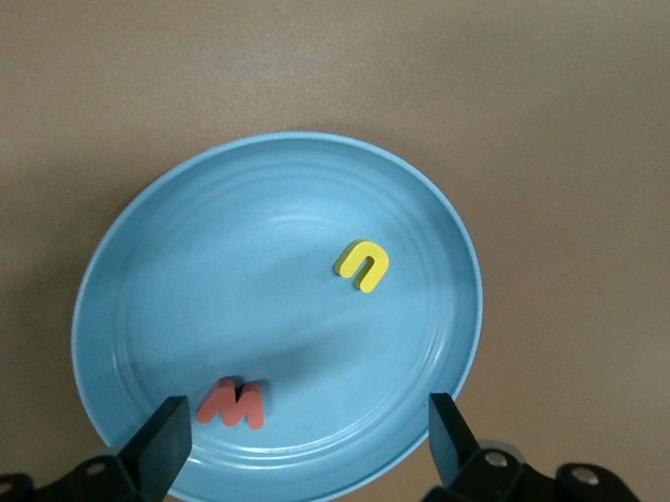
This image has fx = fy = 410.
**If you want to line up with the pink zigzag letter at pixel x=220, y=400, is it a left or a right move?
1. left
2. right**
1. left

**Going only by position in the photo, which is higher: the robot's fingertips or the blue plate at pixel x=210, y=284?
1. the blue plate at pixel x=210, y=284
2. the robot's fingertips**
1. the blue plate at pixel x=210, y=284

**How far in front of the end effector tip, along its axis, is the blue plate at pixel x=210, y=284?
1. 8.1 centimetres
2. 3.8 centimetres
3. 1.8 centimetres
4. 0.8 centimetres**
2. 3.8 centimetres

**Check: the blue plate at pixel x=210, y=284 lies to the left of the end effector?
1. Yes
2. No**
1. Yes

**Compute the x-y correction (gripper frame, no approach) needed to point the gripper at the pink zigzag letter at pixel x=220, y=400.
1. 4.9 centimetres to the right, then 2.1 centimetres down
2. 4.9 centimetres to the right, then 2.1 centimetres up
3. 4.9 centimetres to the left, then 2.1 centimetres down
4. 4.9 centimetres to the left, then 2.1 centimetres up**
3. 4.9 centimetres to the left, then 2.1 centimetres down

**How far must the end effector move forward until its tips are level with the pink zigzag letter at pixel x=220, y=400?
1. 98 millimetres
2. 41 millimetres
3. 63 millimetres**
2. 41 millimetres

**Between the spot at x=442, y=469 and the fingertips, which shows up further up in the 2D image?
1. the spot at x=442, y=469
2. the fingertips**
2. the fingertips

